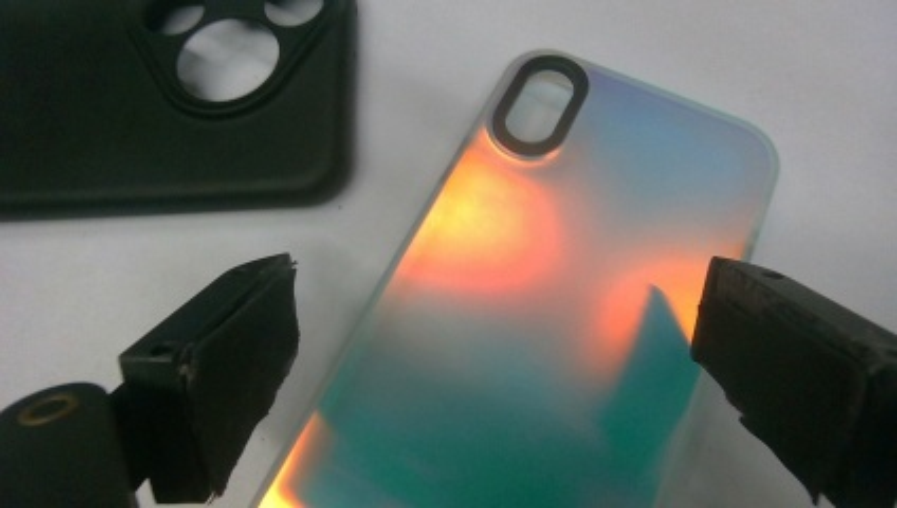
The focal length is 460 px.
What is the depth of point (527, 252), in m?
0.115
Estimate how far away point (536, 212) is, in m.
0.118
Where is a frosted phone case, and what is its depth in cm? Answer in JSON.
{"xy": [508, 390], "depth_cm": 10.7}
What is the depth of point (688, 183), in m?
0.120
